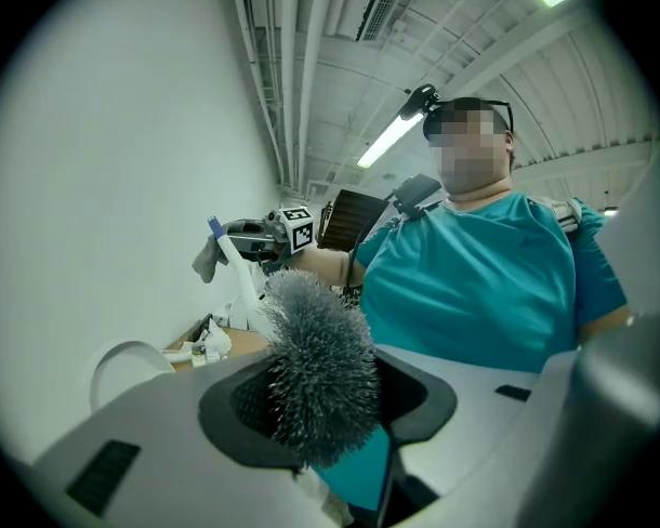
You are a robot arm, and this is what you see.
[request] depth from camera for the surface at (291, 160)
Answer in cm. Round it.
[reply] 224 centimeters from the camera.
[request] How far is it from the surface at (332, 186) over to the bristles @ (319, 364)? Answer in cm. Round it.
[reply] It's about 370 centimeters.
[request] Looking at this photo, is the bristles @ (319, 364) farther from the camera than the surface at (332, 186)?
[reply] nope
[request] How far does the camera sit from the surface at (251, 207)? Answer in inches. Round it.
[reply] Roughly 73 inches from the viewpoint.
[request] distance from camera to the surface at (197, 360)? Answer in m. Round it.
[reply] Its depth is about 0.50 meters.
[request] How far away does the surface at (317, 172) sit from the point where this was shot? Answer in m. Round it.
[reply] I'd say 2.98 meters.
